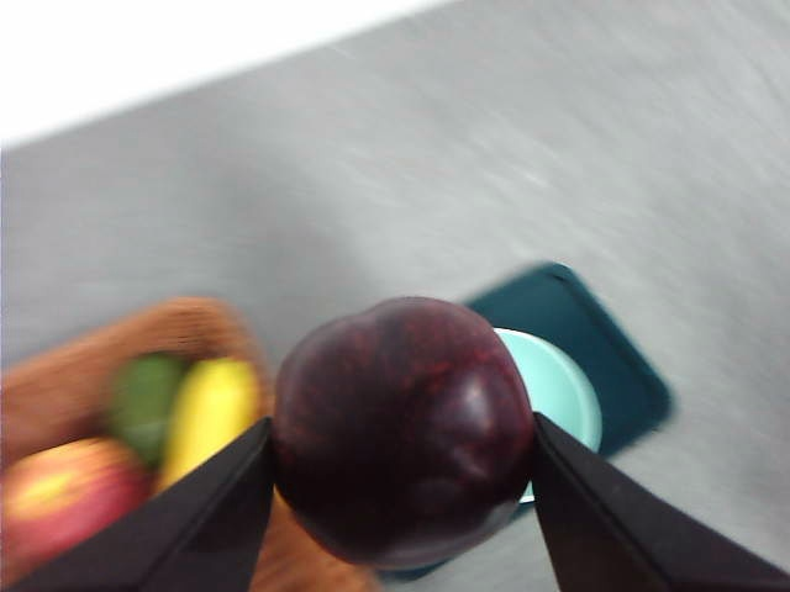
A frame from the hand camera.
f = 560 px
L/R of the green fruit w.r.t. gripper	left
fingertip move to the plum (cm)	left 0.1, up 1.5 and back 2.1
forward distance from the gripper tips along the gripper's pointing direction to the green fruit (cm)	21.5
